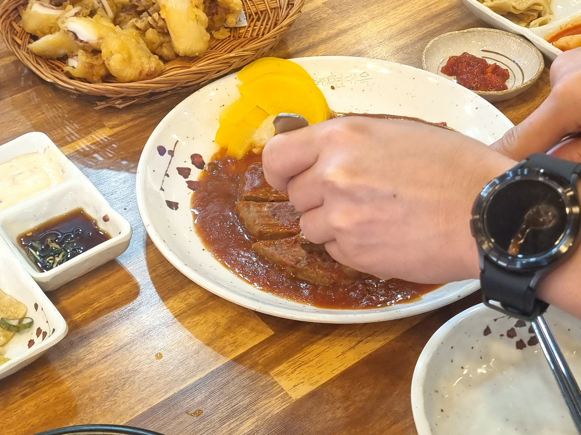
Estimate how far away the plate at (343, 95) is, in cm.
64.2
